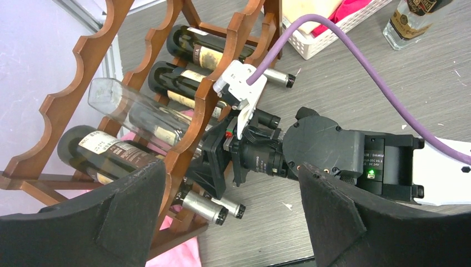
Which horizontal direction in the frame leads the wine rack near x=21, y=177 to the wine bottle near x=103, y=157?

right

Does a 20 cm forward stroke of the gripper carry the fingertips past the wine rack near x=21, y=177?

yes

